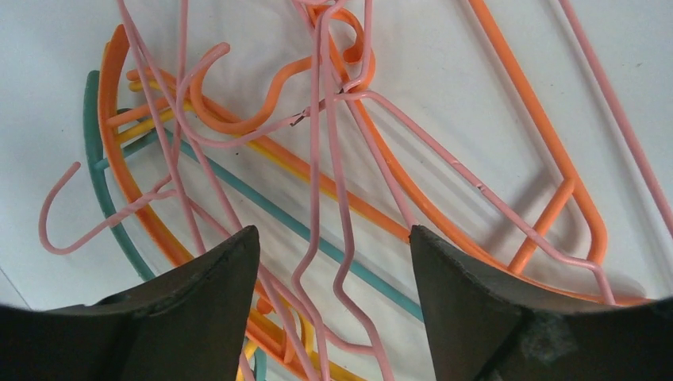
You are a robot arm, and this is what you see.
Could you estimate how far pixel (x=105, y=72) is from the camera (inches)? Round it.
9 inches
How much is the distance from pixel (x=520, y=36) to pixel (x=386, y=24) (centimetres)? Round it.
8 centimetres
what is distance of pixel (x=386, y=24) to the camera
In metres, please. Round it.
0.21 metres
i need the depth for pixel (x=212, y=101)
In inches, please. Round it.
9 inches
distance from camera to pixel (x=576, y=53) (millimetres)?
188 millimetres
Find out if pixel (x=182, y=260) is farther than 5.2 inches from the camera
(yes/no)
Yes
